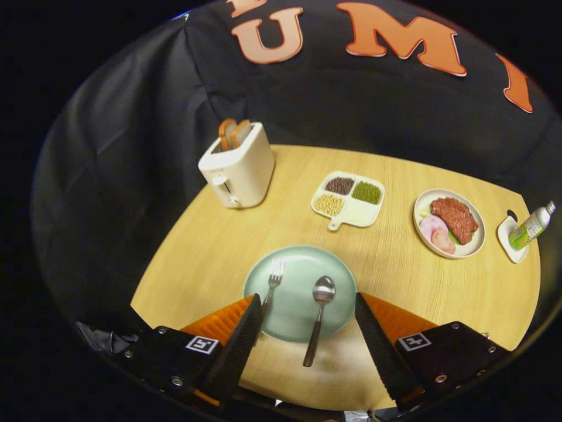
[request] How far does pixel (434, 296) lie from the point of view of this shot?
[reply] 9.8 inches.
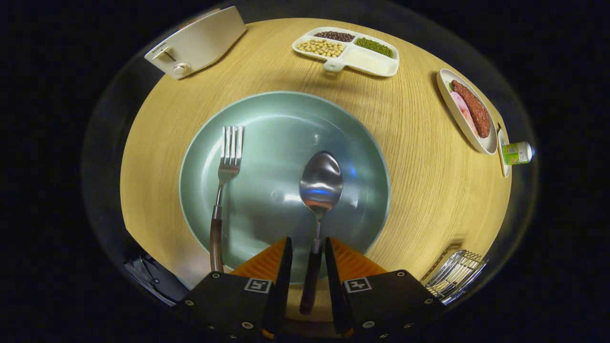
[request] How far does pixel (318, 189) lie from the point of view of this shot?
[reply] 5.8 inches.
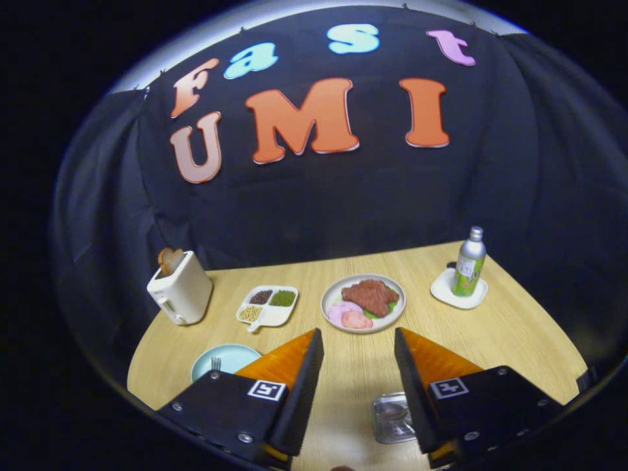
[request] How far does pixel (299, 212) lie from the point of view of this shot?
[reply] 30.8 inches.
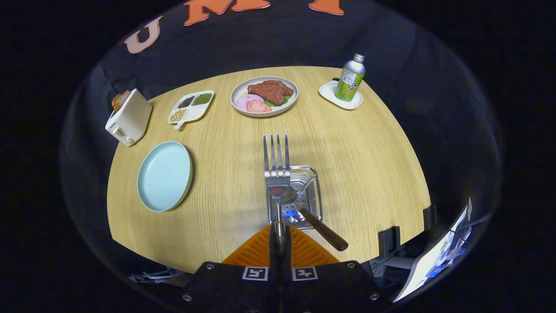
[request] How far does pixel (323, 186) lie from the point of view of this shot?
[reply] 12.3 inches.
